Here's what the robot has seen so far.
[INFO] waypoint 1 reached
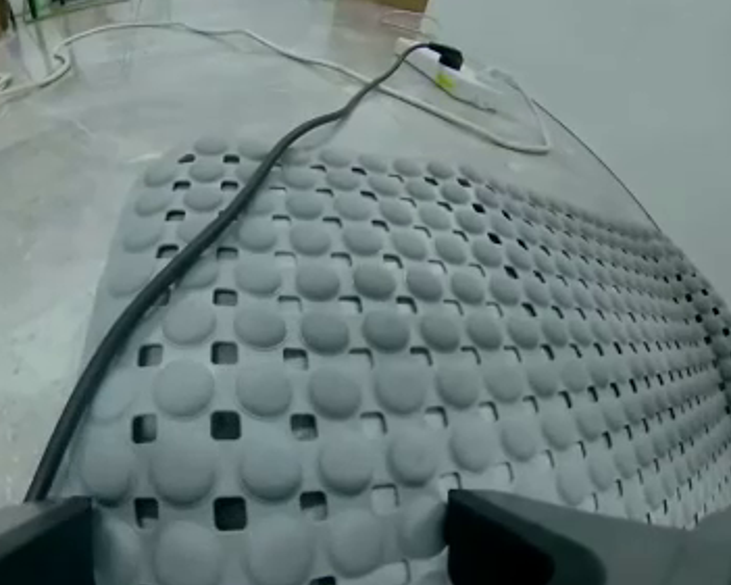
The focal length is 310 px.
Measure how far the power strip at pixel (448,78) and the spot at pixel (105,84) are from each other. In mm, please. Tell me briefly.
My estimate is 440 mm.

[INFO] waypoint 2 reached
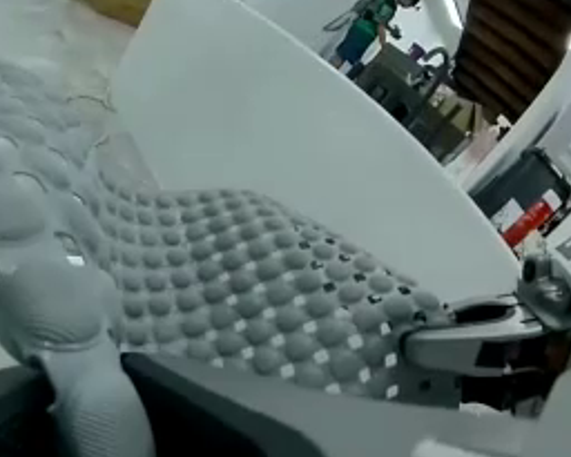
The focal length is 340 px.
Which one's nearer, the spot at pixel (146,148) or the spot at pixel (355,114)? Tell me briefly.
It's the spot at pixel (355,114).

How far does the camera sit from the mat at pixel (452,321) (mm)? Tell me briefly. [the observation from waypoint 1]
162 mm.

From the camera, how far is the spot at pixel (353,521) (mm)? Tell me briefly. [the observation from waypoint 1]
Close to 91 mm.

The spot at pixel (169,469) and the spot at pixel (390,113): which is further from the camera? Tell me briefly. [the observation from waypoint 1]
The spot at pixel (390,113), I'd say.

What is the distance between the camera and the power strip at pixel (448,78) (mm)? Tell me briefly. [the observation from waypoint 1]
Somewhere near 437 mm.

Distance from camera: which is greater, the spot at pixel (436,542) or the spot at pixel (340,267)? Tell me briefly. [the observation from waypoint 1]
The spot at pixel (340,267) is further away.

